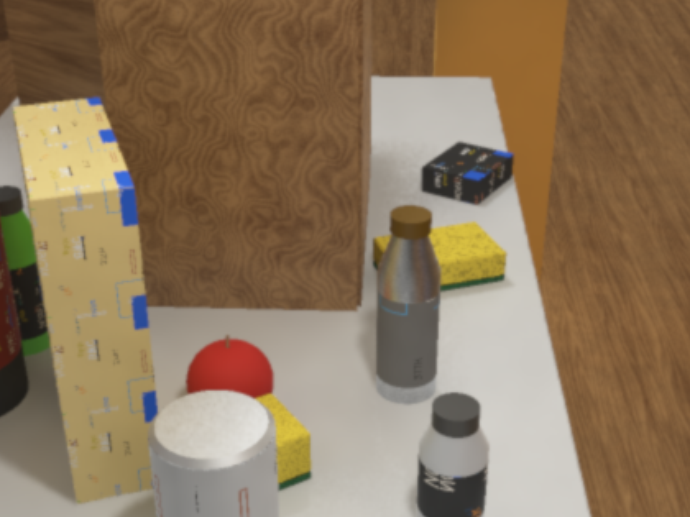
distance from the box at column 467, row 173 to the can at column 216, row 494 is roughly 61.5 cm
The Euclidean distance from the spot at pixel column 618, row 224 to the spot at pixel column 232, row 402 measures 208.4 cm.
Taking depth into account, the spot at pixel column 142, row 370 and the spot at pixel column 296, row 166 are 25.9 cm apart.
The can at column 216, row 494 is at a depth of 60.8 cm.
